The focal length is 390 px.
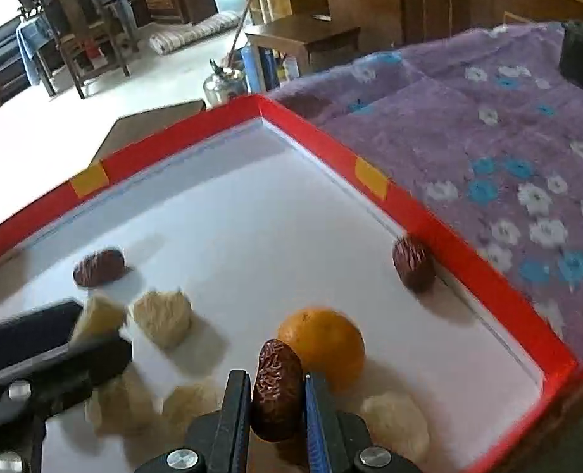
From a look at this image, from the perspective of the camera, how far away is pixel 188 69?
2370mm

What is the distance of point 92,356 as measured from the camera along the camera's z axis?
111 mm

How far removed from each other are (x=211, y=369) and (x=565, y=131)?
30.8 centimetres

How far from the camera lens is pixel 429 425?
128 millimetres

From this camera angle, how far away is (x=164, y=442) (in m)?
0.133

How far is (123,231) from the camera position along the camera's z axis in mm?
225

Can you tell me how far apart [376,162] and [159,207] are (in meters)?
0.141

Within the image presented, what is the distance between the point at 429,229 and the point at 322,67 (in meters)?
1.184

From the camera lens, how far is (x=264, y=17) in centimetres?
187.8

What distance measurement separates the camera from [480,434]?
12.2 cm

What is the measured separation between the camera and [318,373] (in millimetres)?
113

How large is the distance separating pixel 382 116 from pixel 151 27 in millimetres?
4133

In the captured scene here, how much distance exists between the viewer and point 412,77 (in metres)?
0.312

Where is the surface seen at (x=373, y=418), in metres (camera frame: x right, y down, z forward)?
(0.026, 0.056, 0.110)

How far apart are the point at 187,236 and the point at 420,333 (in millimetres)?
134

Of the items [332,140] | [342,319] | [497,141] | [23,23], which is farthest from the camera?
[23,23]

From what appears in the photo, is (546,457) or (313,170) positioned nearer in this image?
(546,457)

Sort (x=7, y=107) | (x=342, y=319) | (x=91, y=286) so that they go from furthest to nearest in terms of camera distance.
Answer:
1. (x=7, y=107)
2. (x=91, y=286)
3. (x=342, y=319)

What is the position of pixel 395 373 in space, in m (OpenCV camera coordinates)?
(0.042, 0.054, 0.145)

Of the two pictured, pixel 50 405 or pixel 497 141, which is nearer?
pixel 50 405

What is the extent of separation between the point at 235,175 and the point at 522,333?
0.186 meters

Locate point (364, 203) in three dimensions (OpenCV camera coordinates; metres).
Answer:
(0.040, -0.018, 0.210)
